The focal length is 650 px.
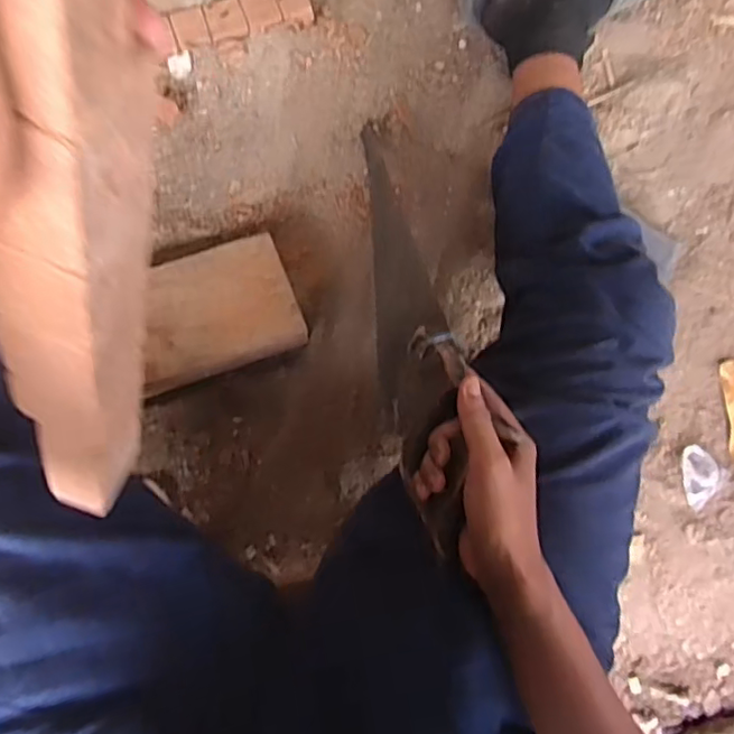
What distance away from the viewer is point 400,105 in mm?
749

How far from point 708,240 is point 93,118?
2.492 feet

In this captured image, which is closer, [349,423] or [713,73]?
[349,423]

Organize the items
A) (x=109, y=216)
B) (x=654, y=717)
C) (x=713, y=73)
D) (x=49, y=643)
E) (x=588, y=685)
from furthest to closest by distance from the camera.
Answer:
(x=713, y=73)
(x=654, y=717)
(x=49, y=643)
(x=588, y=685)
(x=109, y=216)

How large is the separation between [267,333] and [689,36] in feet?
2.023

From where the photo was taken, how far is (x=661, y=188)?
0.763 meters

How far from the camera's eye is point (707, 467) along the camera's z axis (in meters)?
0.699

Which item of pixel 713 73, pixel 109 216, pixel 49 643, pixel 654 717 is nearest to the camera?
pixel 109 216

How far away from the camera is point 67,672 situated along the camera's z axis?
1.396ft

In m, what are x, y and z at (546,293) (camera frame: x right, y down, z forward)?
(0.144, -0.059, 0.515)

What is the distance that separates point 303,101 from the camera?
73.5 cm

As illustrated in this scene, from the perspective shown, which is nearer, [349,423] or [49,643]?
[49,643]

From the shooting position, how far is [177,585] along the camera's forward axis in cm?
47.8

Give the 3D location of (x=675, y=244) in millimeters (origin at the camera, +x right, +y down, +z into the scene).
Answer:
(365, -145, 756)

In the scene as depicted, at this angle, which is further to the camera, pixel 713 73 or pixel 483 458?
pixel 713 73

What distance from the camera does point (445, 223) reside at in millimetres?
747

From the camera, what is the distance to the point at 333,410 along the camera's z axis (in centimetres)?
69.6

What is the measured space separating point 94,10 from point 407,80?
665 millimetres

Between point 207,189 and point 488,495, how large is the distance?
49.4 cm

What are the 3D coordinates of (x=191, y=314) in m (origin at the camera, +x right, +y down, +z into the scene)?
(-0.173, -0.052, 0.647)

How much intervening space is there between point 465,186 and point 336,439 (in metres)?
0.328

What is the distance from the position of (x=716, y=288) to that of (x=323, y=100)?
1.656 feet

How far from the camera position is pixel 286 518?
26.70 inches
